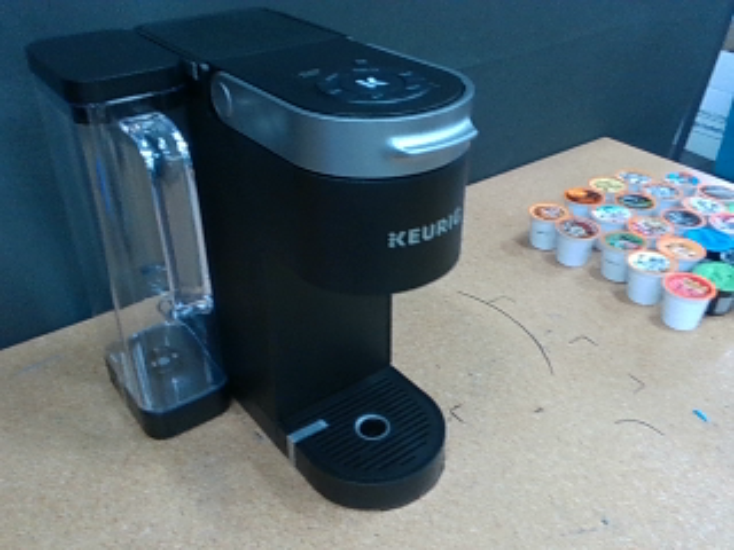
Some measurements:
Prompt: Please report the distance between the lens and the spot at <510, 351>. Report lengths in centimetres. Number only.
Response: 68.7

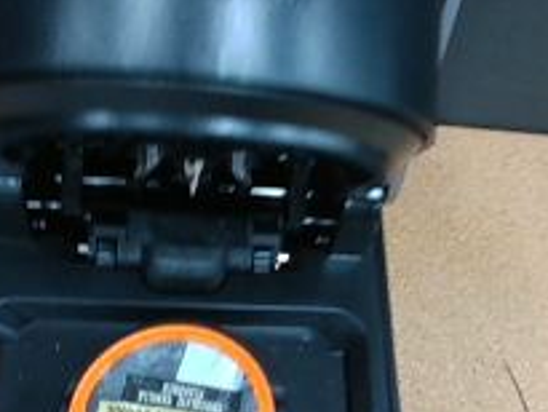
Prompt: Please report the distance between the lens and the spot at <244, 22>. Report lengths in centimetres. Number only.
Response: 13.7

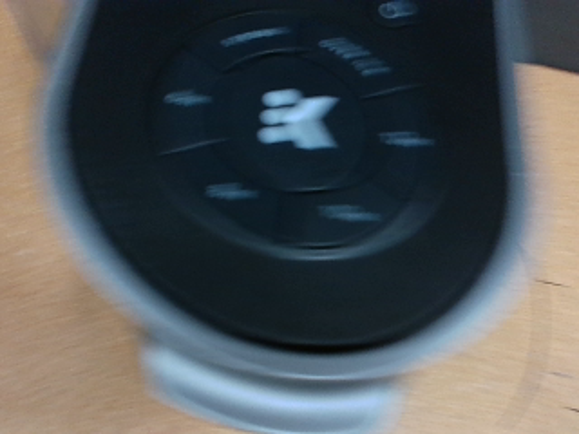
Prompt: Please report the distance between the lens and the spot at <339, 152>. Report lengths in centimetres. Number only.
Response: 13.1

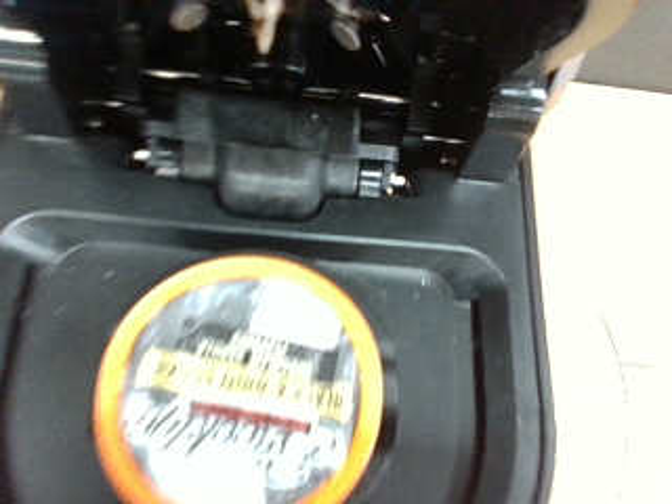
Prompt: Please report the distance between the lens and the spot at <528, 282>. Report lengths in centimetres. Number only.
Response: 13.8

